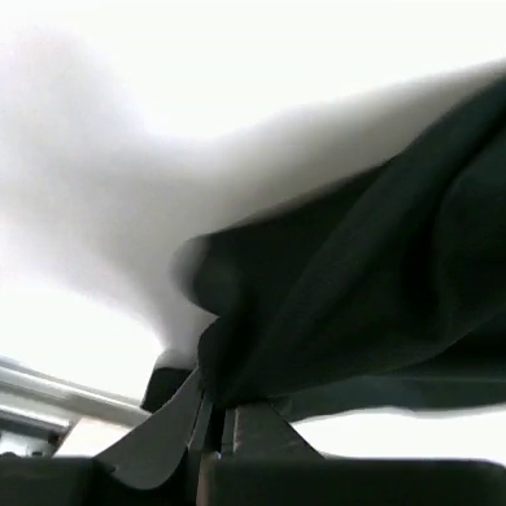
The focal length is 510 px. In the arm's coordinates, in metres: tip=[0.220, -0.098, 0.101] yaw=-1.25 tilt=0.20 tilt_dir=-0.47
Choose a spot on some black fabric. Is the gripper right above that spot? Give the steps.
Black fabric: at (463, 260)
Spot straight below the gripper: (203, 204)
Gap right in the image: about 0.110 m
Gap up in the image: about -0.020 m
Image right, in the arm's axes = (cos(yaw), sin(yaw)) = (cos(-1.25), sin(-1.25)) = (0.315, -0.949)
Image up, in the arm's axes = (-sin(yaw), cos(yaw)) = (0.949, 0.315)
Move = gap right * image right + gap up * image up = 0.110 * (0.315, -0.949) + (-0.020) * (0.949, 0.315) = (0.016, -0.111) m
New position = tip + move = (0.220, -0.098) + (0.016, -0.111) = (0.236, -0.209) m
Distance to move = sqrt(0.016^2 + (-0.111)^2) = 0.112 m
Lined up (within 0.02 m)? 0.112 >= 0.02, so no
